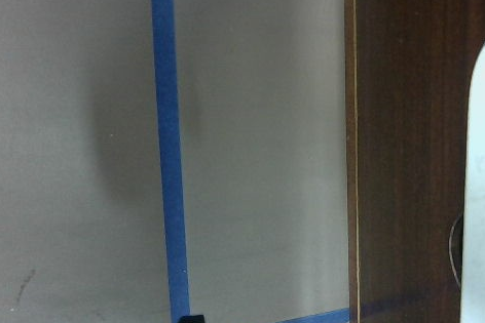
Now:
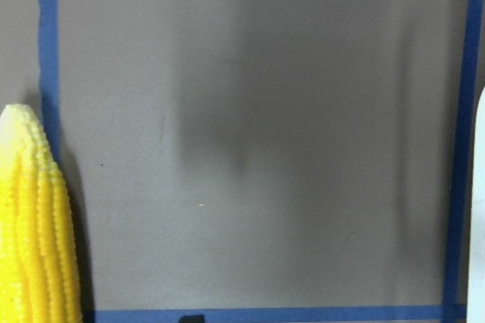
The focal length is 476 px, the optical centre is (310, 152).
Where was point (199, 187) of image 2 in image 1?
out of view
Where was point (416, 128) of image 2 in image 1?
[101, 133]
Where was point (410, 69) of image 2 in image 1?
[78, 56]
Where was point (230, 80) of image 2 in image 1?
out of view
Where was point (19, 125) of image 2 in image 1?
out of view
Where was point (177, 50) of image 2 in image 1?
out of view
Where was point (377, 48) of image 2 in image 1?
[22, 30]
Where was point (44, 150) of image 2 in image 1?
out of view
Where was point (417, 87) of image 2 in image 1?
[93, 80]
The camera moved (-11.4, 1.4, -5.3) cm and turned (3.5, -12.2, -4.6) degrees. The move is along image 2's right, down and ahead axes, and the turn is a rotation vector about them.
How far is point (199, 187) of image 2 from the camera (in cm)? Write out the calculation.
Same point in image 1: out of view, so can't triangulate
Depth by eye ≈ 28.0 cm
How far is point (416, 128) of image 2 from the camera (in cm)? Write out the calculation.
Same point in image 1: (101, 133)
Lens distortion: small
Corrected for the turn = (101, 133) rotated by (-3.5, 12.2, 4.6) degrees = (214, 151)
Shift in x = 214 − 416 = -202 px
Pixels from centre = 214 − 310 = -96 px
Depth = (focal length × move right − pixels from centre × move ahead) / shift = (476 × (-11.4) − (-96) × (-5.3)) / (-202) = (-5426.4 − 508.8) / (-202) = -5935.2 / (-202) = 29.4 cm
